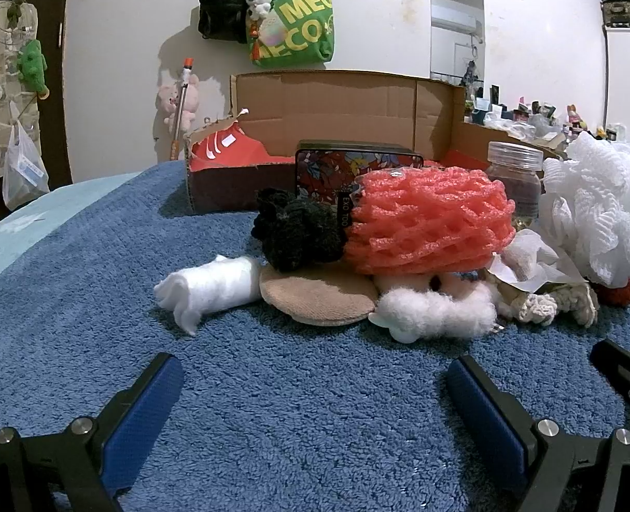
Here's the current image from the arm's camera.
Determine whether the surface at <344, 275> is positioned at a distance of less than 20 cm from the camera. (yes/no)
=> Yes.
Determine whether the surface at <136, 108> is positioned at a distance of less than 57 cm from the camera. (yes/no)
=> No.
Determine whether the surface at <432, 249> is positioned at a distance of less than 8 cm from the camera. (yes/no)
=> No.
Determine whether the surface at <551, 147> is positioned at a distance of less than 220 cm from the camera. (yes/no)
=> Yes.
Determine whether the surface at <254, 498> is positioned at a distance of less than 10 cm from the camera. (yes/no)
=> Yes.
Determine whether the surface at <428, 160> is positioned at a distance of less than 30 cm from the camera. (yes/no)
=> No.
